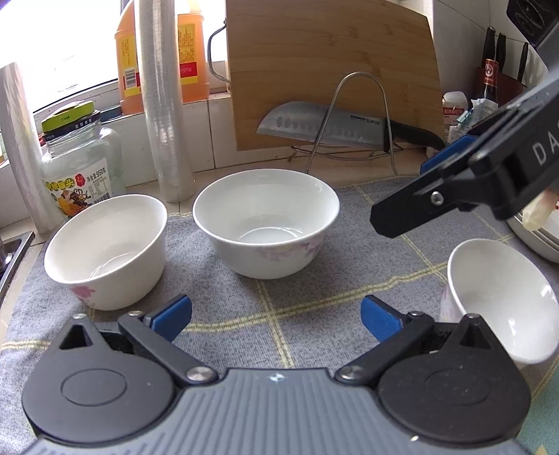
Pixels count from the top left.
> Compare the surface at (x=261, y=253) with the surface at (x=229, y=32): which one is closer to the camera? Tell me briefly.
It looks like the surface at (x=261, y=253) is nearer.
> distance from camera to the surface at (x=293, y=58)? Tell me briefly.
The camera is 10.2in from the surface at (x=293, y=58).
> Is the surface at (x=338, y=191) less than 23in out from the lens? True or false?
true
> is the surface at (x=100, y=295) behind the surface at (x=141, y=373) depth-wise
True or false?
true
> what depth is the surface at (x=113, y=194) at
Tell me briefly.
The surface at (x=113, y=194) sits about 10.3in away.
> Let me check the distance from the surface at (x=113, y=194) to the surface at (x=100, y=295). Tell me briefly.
I get 6.8in.
